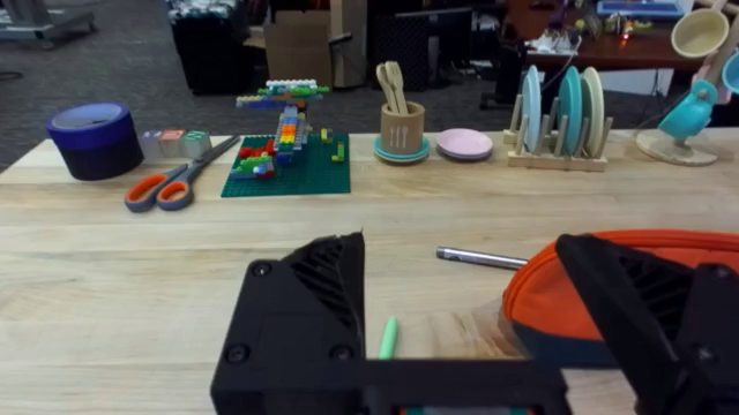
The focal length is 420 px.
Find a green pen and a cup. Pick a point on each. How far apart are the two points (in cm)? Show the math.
Green pen: pixel (390, 327), depth: about 35.2 cm
Cup: pixel (401, 127), depth: about 55.3 cm
Offset in the image plane: about 21.0 cm
Depth offset = 55.3 - 35.2 = 20.1 cm
Total distance = sqrt(offset in the image plane^2 + depth offset^2) = sqrt(21.0^2 + 20.1^2) = 29.1 cm
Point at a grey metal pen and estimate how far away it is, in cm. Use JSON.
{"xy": [450, 254], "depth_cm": 42.3}
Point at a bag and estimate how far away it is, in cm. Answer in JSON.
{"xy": [545, 311], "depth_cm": 31.0}
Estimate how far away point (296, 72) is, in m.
3.10
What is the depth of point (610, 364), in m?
0.32
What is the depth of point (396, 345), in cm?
34.6
